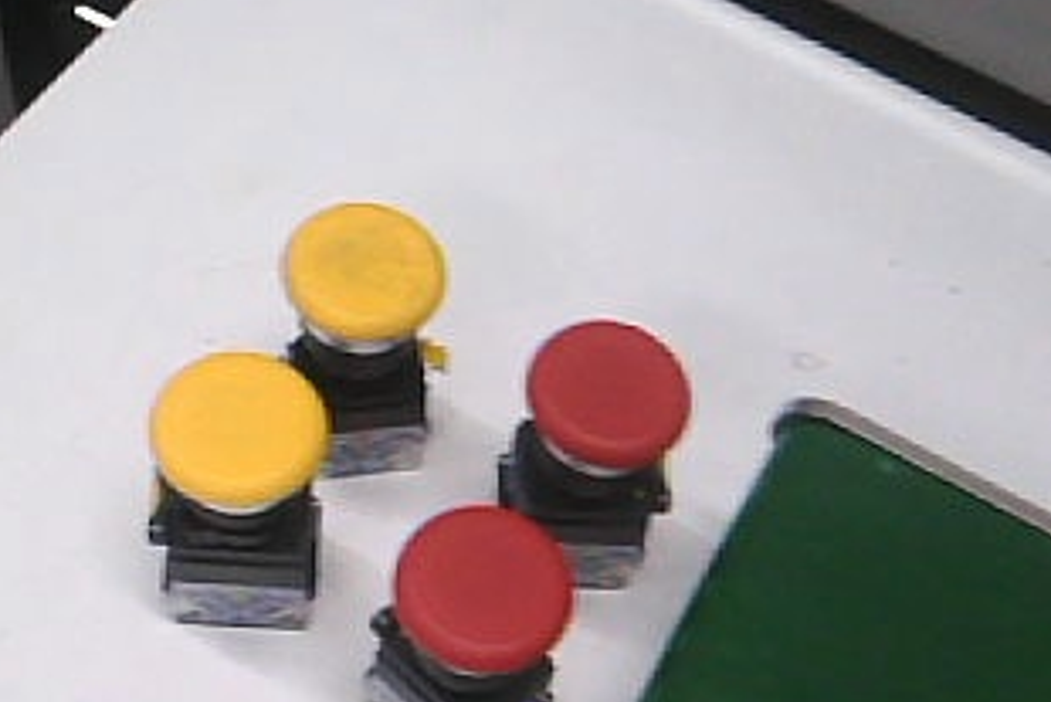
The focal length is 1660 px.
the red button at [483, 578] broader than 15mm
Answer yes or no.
yes
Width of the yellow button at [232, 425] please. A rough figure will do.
37mm
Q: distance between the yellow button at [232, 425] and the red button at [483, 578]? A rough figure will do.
63mm
